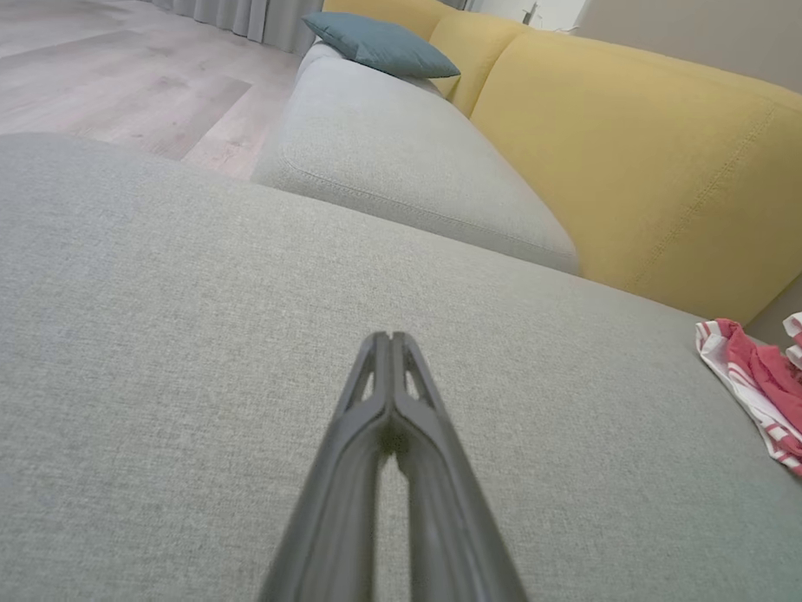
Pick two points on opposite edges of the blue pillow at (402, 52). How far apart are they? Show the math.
Actual size: about 64.7 cm
Endpoints: (304, 17), (458, 72)
Size in the image = sqrt((458 - 304)^2 + (72 - 17)^2) = 164 px
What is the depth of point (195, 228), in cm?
31.2
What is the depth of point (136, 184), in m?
0.343
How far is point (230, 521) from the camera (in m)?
0.169
